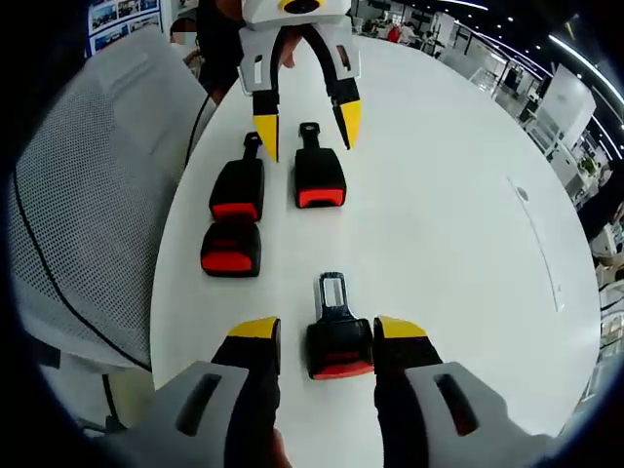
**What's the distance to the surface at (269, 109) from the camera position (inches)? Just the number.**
6.0

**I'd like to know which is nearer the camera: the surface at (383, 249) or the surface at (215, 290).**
surface at (215, 290)

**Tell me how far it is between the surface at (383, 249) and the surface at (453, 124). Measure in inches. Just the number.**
16.5

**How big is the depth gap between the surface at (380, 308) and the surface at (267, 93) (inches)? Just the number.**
1.2

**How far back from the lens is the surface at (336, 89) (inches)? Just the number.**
6.1

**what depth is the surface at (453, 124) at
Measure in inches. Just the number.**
14.5

